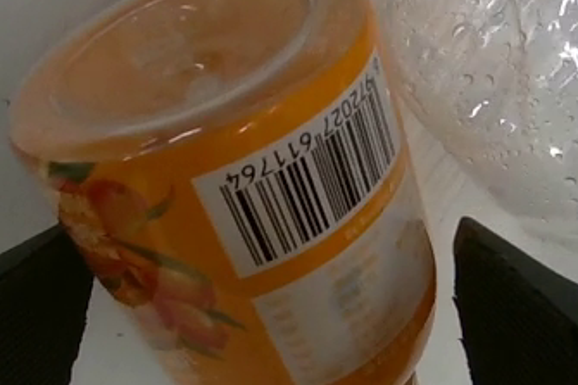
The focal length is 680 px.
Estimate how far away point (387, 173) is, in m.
0.11
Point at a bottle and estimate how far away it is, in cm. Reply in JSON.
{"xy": [209, 135], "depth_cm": 9.3}
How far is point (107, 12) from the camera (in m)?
0.14
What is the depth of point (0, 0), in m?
0.15
